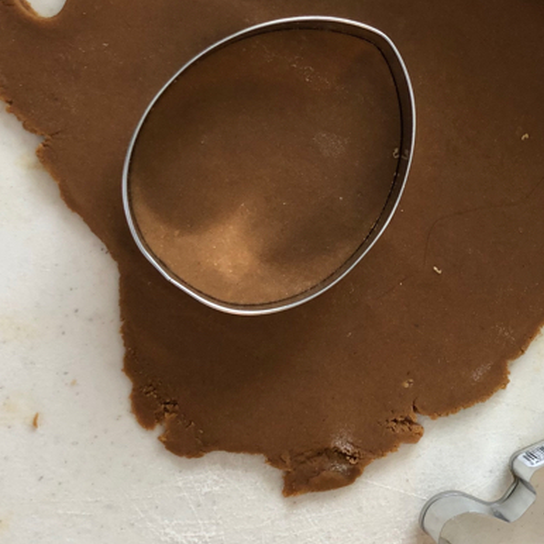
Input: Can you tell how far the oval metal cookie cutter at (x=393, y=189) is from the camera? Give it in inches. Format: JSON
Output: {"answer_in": 15.2}
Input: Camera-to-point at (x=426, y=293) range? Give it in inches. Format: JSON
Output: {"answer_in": 15.5}
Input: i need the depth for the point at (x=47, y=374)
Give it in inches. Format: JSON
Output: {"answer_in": 15.1}
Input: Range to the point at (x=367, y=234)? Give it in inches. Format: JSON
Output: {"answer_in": 15.1}
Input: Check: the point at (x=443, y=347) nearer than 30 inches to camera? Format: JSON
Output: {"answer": true}
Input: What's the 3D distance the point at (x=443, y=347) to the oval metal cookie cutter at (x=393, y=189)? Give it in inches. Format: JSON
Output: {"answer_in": 1.9}
